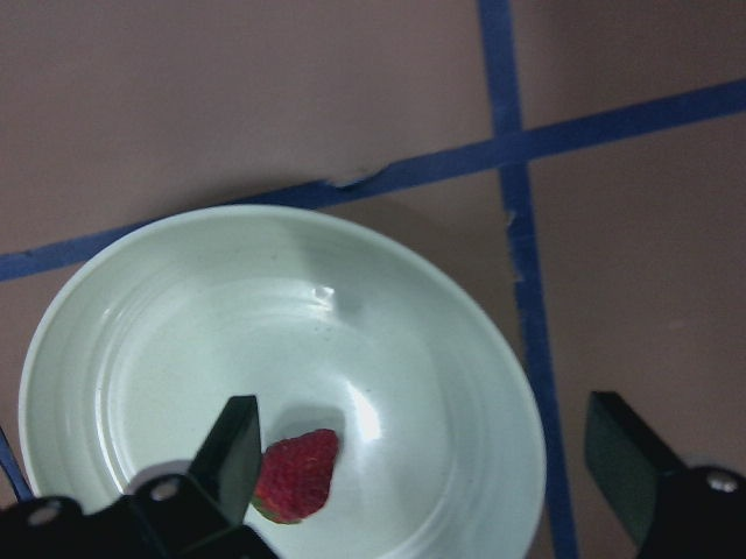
Query: Would a move to the left bring the gripper in line with the plate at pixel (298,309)? Return a boolean.
Result: True
Query: How far does the hand have to reach forward to get level with the plate?
Result: Around 42 mm.
Query: Vertically, in the tool's frame, how far is it from the tool tip's line to the plate?
Result: Up: 19 mm.
